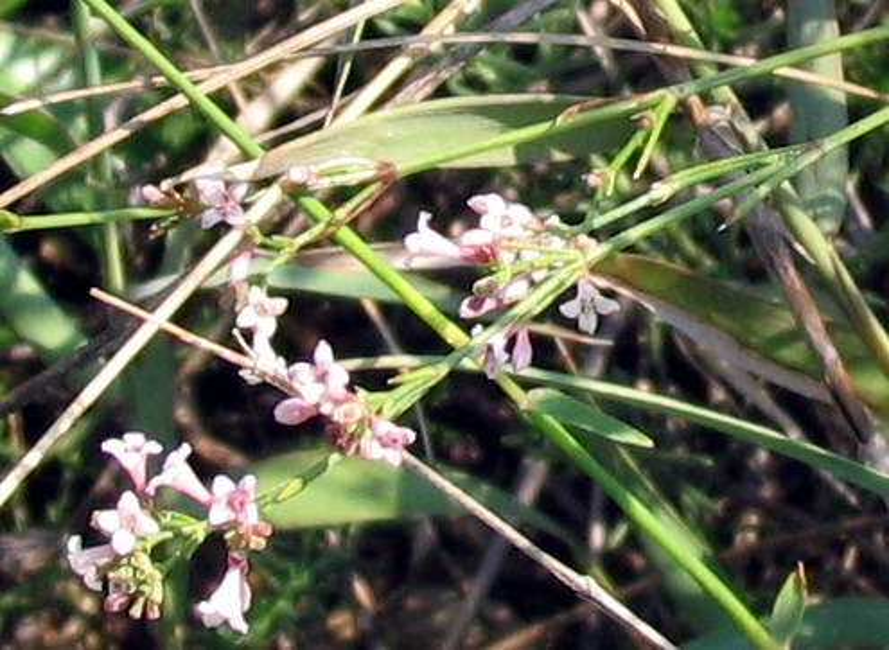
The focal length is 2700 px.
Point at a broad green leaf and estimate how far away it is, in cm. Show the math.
Pixel: (448, 137)
Edge pixels: (232, 169), (631, 122)
Size in the image = sqrt((631 - 232)**2 + (169 - 122)**2) = 402 px
True size ~ 3.8 cm
Depth = focal length * true size / size in the image = 2700 * 3.8 / 402 = 25.5 cm
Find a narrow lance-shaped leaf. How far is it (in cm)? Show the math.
Pixel: (584, 417)
Edge pixels: (528, 394), (652, 444)
Size in the image = sqrt((652 - 528)**2 + (444 - 394)**2) = 134 px
True size ~ 1.2 cm
Depth = focal length * true size / size in the image = 2700 * 1.2 / 134 = 24.2 cm
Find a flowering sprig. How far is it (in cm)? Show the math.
Pixel: (509, 270)
Edge pixels: (421, 212), (595, 327)
Size in the image = sqrt((595 - 421)**2 + (327 - 212)**2) = 209 px
True size ~ 1.7 cm
Depth = focal length * true size / size in the image = 2700 * 1.7 / 209 = 22.0 cm
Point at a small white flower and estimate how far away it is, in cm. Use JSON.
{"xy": [228, 598], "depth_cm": 21.7}
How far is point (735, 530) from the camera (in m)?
0.31
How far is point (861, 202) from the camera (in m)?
0.31
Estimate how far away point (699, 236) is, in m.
0.30
